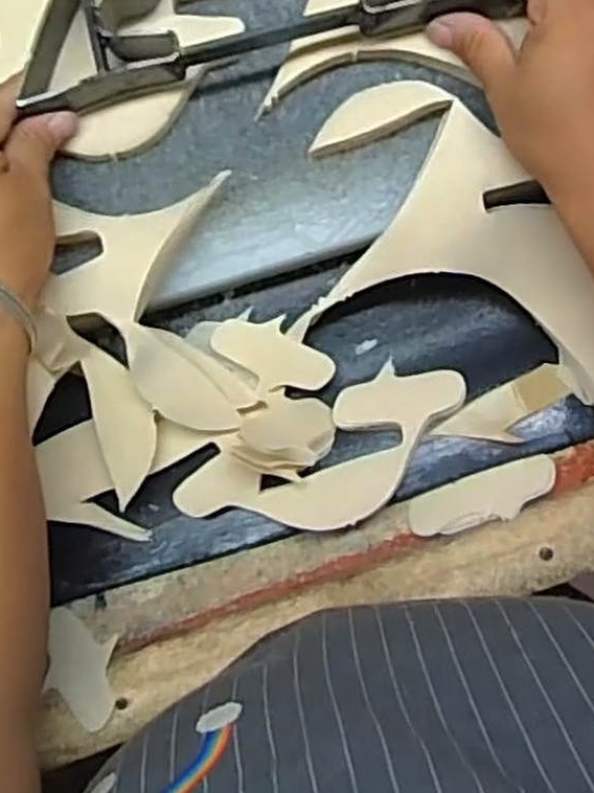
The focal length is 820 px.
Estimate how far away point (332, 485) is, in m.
0.443
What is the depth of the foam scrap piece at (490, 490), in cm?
46.0
